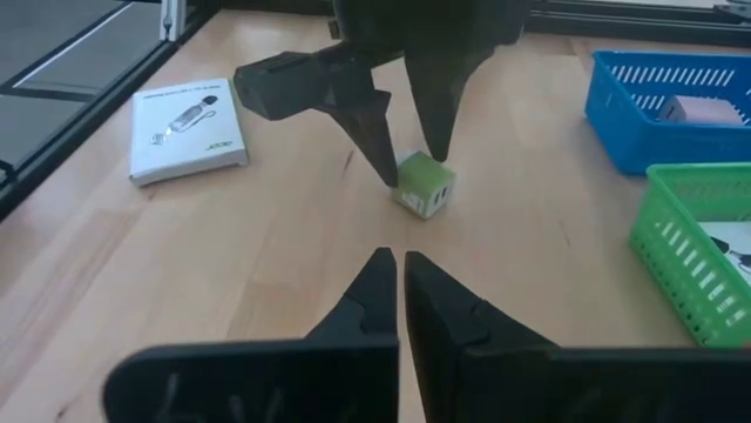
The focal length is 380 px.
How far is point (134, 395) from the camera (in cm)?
3.6
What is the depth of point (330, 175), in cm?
30.2
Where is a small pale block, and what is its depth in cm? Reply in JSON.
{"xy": [424, 189], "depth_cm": 25.4}
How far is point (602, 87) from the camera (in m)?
0.33
